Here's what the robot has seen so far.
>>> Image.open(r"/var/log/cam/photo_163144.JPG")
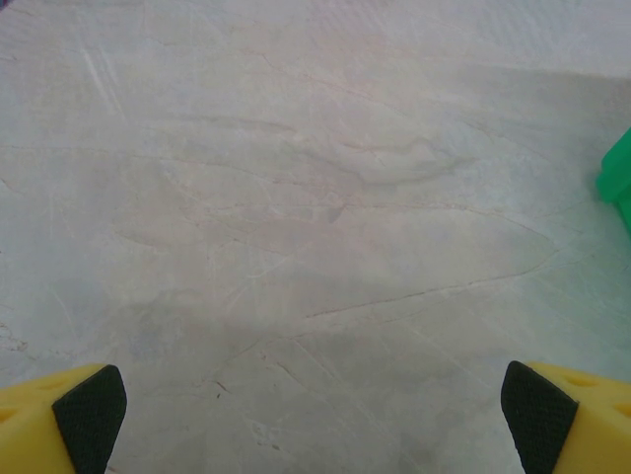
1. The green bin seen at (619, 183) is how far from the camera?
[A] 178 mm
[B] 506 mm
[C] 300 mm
A
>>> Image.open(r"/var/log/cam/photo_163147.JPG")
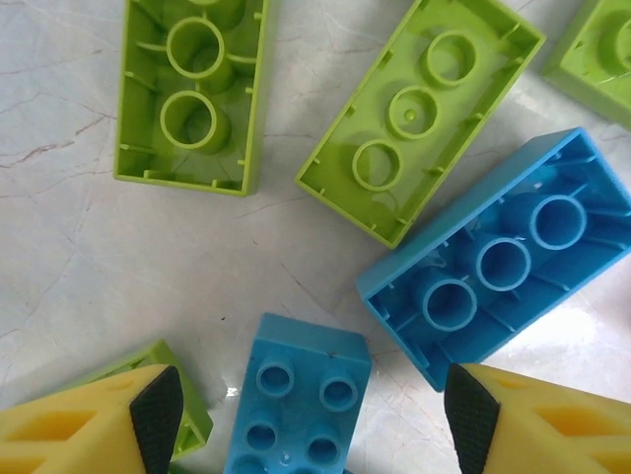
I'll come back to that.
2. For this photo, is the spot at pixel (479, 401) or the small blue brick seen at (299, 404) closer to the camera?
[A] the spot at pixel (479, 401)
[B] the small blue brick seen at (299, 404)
A
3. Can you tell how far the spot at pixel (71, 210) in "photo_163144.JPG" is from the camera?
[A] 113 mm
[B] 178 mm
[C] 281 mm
B
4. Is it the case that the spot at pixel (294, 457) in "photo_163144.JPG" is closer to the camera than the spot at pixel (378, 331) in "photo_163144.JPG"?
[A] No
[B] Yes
B
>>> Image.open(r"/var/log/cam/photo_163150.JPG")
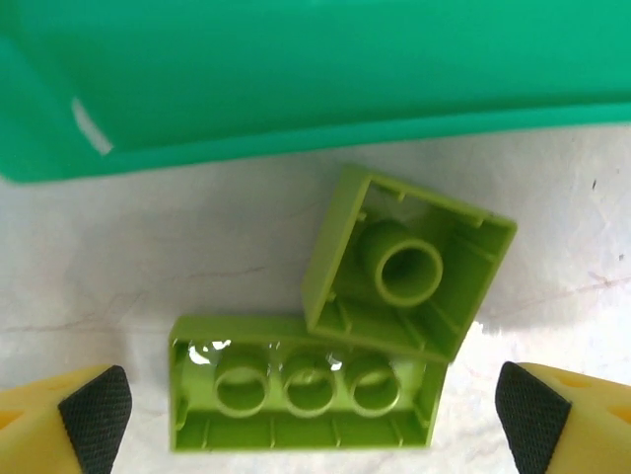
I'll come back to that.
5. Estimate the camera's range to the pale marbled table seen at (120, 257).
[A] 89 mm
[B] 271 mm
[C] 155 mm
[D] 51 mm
A
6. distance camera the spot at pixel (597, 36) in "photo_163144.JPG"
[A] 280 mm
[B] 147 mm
A
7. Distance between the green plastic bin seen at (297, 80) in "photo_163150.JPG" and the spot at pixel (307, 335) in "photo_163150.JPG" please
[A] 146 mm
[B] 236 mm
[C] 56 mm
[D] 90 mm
C
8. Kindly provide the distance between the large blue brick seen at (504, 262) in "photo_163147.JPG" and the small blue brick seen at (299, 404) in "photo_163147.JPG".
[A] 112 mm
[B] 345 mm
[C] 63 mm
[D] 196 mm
C
